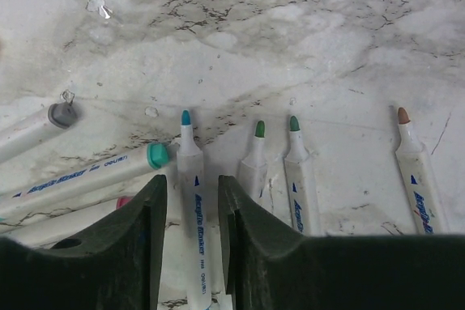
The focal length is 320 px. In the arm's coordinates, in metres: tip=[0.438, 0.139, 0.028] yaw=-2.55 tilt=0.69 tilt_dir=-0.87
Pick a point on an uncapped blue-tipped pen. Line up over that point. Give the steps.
Uncapped blue-tipped pen: pixel (196, 214)
Spot straight below the gripper: (193, 179)
Gap right in the image: about 0.002 m
Gap up in the image: about -0.019 m
Image right, in the arm's axes = (cos(yaw), sin(yaw)) = (cos(-2.55), sin(-2.55)) = (-0.830, -0.558)
Image up, in the arm's axes = (-sin(yaw), cos(yaw)) = (0.558, -0.830)
Move = gap right * image right + gap up * image up = 0.002 * (-0.830, -0.558) + (-0.019) * (0.558, -0.830) = (-0.012, 0.015) m
Goal = tip + move = (0.438, 0.139) + (-0.012, 0.015) = (0.426, 0.154) m
Length of the move = sqrt((-0.012)^2 + 0.015^2) = 0.019 m
Already lined up (within 0.02 m)? 0.019 < 0.02, so yes
